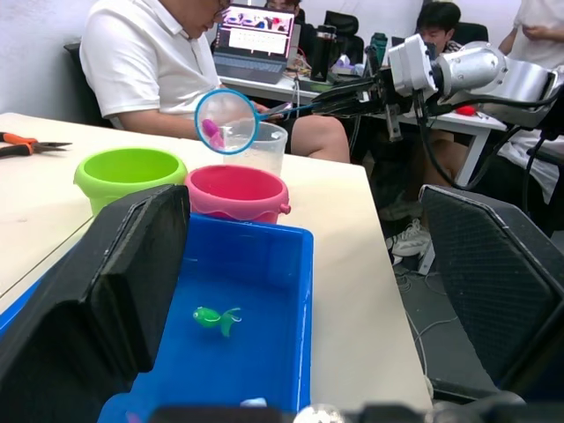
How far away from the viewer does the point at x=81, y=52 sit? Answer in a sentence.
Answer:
The camera is separated from the point at x=81, y=52 by 809 mm.
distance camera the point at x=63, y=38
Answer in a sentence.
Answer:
Relative to the camera, the point at x=63, y=38 sits at a depth of 843 mm.
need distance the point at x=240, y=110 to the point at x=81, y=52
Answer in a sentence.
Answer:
The real-world distance between the point at x=240, y=110 and the point at x=81, y=52 is approximately 619 mm.
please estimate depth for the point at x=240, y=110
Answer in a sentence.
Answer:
From the lens, the point at x=240, y=110 is about 427 mm away.
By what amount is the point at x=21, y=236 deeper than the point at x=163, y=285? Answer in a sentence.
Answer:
The point at x=21, y=236 sits deeper in the scene than the point at x=163, y=285, by 323 mm.
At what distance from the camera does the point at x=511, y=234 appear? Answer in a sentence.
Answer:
Relative to the camera, the point at x=511, y=234 sits at a depth of 65 mm.
